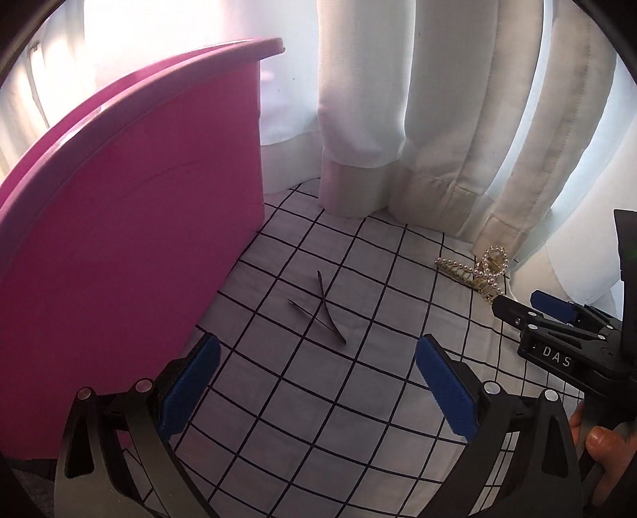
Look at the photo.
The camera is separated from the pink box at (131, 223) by 88 mm.
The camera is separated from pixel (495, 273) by 203 mm.
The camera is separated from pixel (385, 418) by 166 mm.
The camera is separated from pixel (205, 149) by 116 mm.
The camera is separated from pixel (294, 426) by 162 mm.
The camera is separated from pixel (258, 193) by 216 mm.
